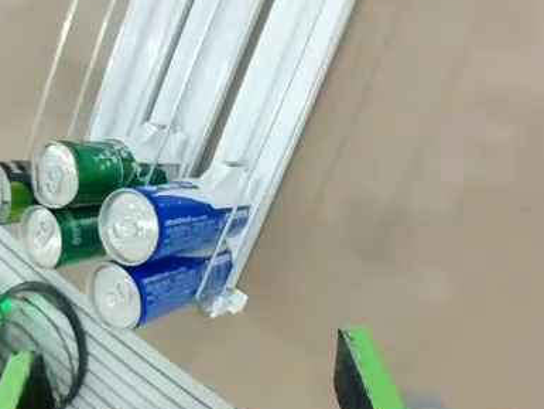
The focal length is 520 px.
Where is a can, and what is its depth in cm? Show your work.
Pixel: (147, 224)
Opposite edges: (160, 186), (170, 255)
Apparent size = sqrt((170 - 160)^2 + (255 - 186)^2) = 70 px
Actual size: about 4.7 cm
Distance = focal length * actual size / apparent size = 520 * 4.7 / 70 = 34.9 cm
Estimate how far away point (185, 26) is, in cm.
45.7
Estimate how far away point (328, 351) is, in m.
0.425
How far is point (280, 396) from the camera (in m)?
0.453
